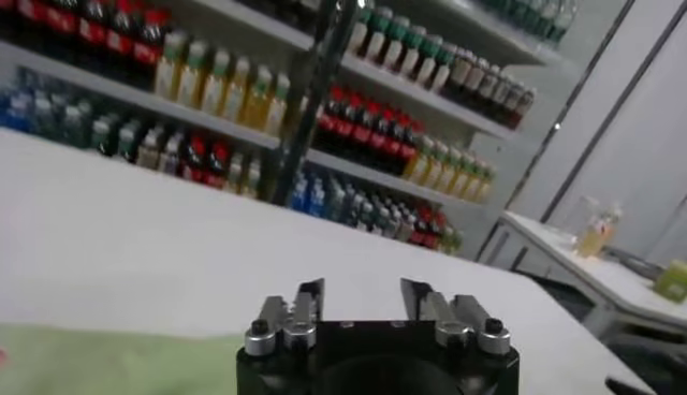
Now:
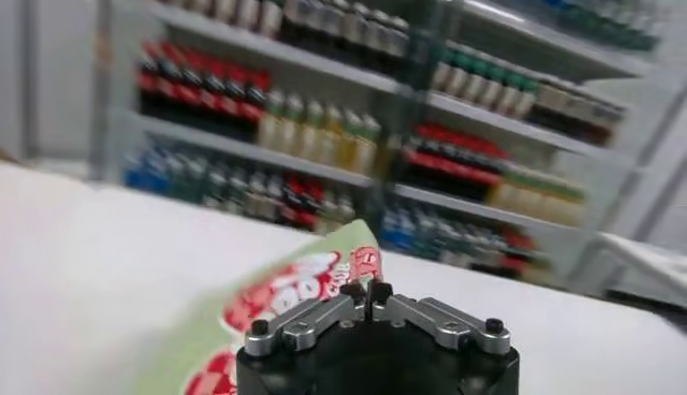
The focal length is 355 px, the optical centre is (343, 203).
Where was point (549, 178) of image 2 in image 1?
[461, 156]
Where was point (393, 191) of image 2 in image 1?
[305, 157]
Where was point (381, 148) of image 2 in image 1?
[293, 109]
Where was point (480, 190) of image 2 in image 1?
[395, 163]
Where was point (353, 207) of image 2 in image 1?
[261, 171]
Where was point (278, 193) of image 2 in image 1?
[175, 150]
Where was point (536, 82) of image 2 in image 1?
[452, 56]
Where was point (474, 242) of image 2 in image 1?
[388, 215]
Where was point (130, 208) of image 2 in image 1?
out of view
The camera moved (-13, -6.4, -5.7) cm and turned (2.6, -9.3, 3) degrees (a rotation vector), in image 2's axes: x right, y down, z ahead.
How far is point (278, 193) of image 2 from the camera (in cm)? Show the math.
Same point in image 1: (175, 150)
Lens distortion: small
Corrected for the turn = (175, 150) rotated by (-2.6, 9.3, -3) degrees = (240, 176)
Parallax in x = 240 − 278 = -38 px
Pixels from centre = 240 − 343 = -103 px
Depth = (focal length × move right − pixels from centre × move ahead) / parallax = (355 × (-13) − (-103) × (-5.7)) / (-38) = (-4615 − 587.1) / (-38) = -5202.1 / (-38) = 136.9 cm
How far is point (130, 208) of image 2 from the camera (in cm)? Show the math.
Same point in image 1: out of view, so can't triangulate
Estimated depth ≈ 54.4 cm
